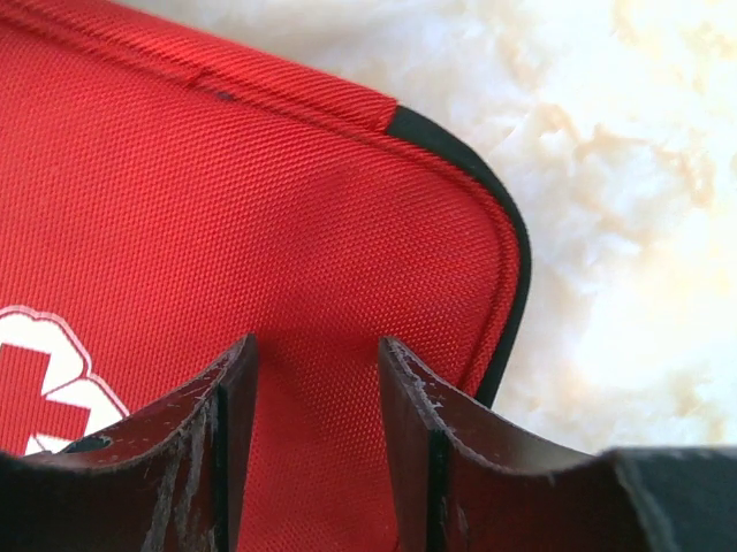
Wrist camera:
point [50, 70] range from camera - 127mm
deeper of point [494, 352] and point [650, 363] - point [650, 363]
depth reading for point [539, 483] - 45mm
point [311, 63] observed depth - 224mm
